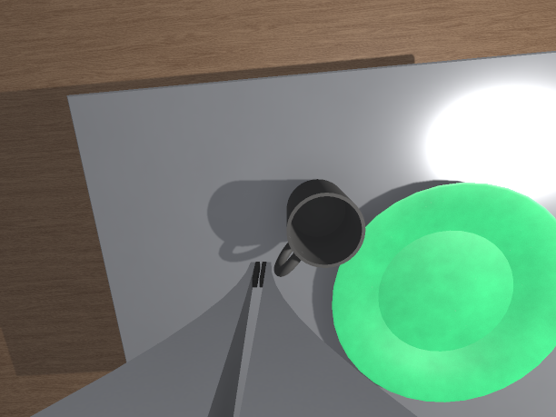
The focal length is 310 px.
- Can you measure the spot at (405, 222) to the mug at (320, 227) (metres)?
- 0.090 m or so.
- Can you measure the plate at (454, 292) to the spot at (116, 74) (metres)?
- 1.195 m or so.
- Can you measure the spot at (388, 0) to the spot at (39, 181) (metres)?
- 1.403 m or so.
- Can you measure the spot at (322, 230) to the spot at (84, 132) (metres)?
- 0.275 m or so.
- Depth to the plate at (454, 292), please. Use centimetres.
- 35.3 cm, roughly.
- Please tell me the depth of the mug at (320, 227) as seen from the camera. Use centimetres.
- Somewhere near 33.9 cm.
